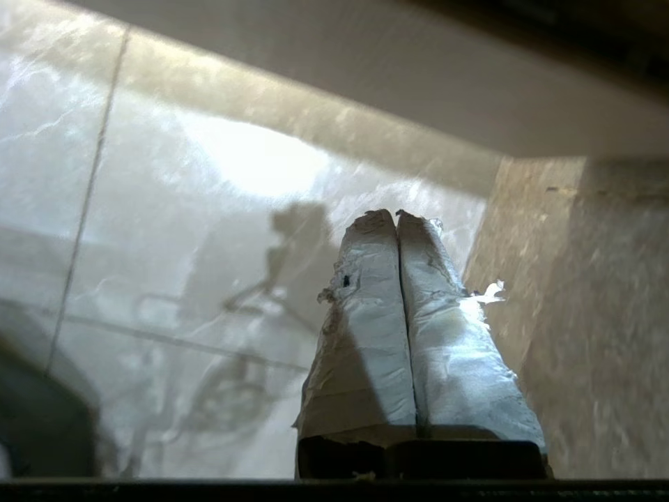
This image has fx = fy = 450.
Check whether the distance from the camera to the spot at (159, 206) exceeds 1000 millimetres. Write 1 for yes and 0 for no.

0

Estimate depth: the spot at (627, 430). Use millimeters. No need to be exact. Write numbers in words.

three hundred sixty-one millimetres

How far off is the spot at (162, 133) from whoever took this picture? Use millimeters. No need to be exact. Write numbers in words.

six hundred forty millimetres

How far is the spot at (175, 192) from where the picture was taken? Use millimeters. No need to be exact. Write numbers in words.

six hundred fifty-four millimetres

